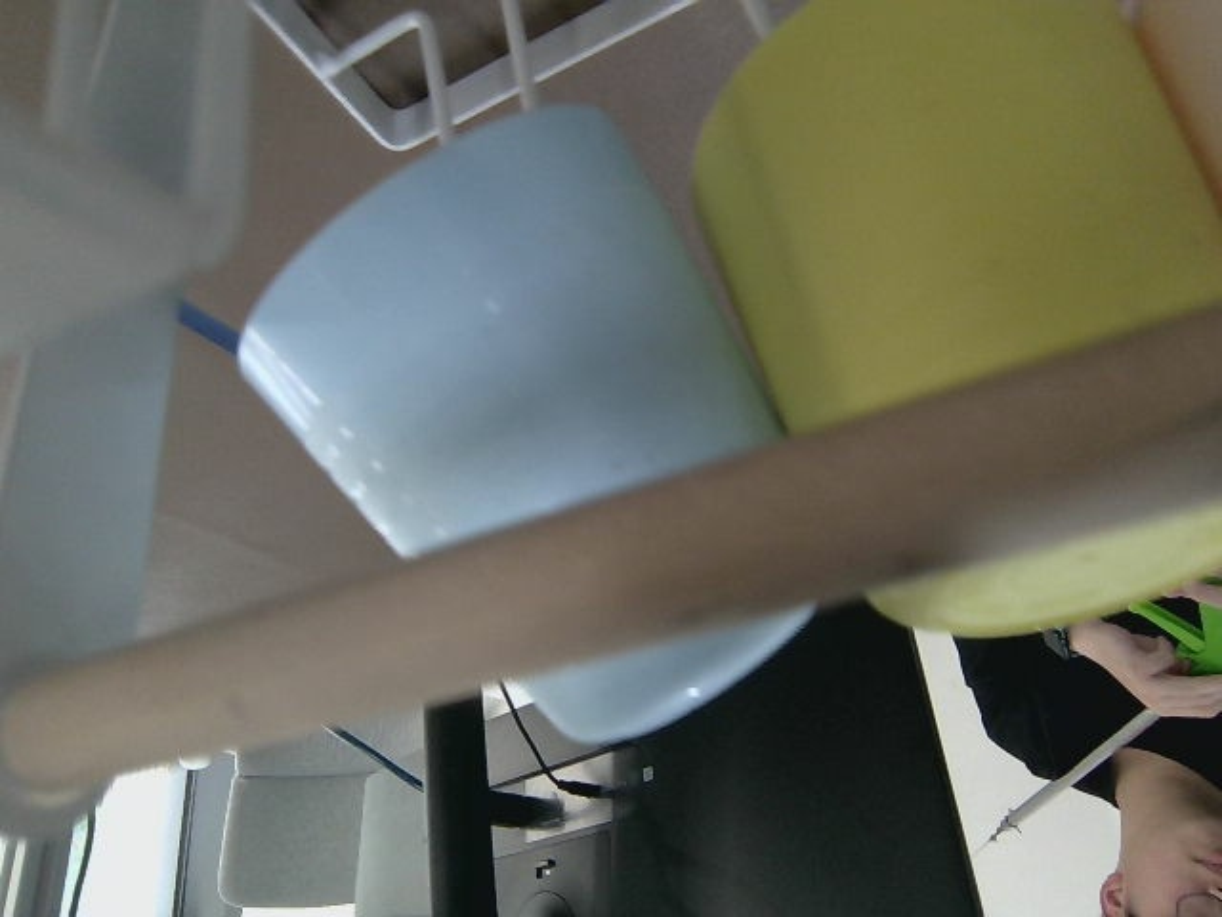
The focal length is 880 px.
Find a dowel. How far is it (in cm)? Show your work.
Location: (881, 497)
Endpoints: (601, 501), (645, 641)
Size in pixels = sqrt((645 - 601)^2 + (641 - 501)^2) = 147 px
Physical size ≈ 1.1 cm
Depth = focal length * physical size / size in pixels = 880 * 1.1 / 147 = 6.6 cm
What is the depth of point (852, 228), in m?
0.118
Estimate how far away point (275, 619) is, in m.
0.079
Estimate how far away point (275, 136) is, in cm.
22.8
